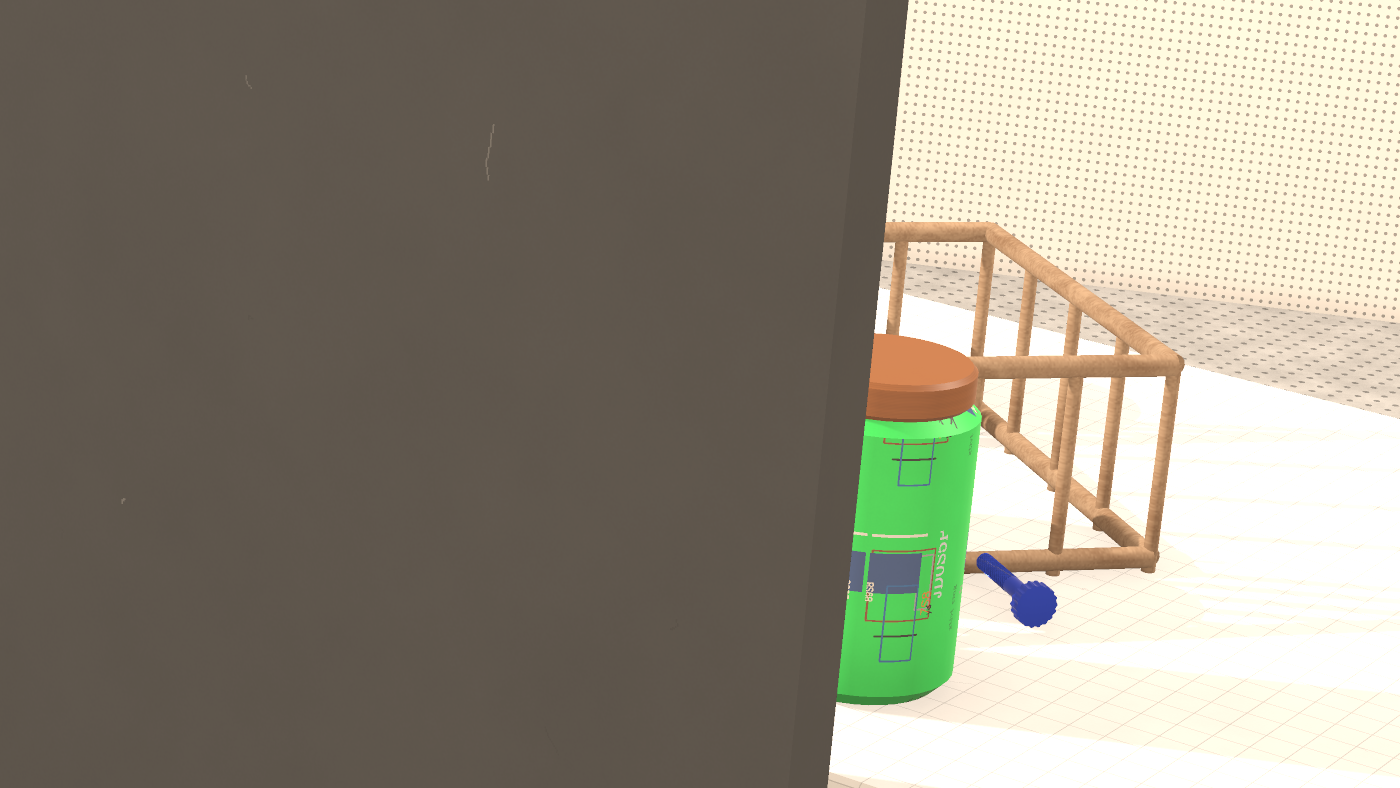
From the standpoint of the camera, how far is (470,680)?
93.1 centimetres

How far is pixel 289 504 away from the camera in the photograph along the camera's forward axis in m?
0.95

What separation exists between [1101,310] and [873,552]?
28.1cm

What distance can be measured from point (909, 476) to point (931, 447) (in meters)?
0.01

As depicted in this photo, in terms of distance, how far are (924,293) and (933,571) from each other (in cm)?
364.1

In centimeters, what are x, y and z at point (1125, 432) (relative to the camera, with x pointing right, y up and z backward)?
(21.1, -1.9, -177.8)

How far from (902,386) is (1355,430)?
513 mm

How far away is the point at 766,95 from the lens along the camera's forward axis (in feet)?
2.77

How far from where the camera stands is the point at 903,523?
138.1cm

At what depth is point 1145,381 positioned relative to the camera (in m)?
1.86

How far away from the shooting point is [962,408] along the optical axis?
4.544 ft

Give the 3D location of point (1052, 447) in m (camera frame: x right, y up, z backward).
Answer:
(0.165, -0.025, -1.676)

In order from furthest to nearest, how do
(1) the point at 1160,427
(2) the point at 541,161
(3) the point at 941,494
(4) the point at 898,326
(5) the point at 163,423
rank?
(4) the point at 898,326
(1) the point at 1160,427
(3) the point at 941,494
(5) the point at 163,423
(2) the point at 541,161

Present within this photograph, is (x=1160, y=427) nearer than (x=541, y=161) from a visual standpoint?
No

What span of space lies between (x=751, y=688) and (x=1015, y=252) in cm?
85.3

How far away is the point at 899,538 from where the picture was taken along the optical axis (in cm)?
138.3

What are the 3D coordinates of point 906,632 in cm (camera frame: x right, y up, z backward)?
(8.1, -9.3, -139.7)

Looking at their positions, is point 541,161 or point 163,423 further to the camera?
point 163,423

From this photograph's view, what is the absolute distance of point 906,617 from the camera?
1395 mm

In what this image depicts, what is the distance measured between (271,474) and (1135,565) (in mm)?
698

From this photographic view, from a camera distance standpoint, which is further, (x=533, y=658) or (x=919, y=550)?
(x=919, y=550)

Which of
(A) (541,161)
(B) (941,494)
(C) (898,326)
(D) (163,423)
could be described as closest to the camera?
(A) (541,161)

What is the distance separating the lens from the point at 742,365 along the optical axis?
86.3cm
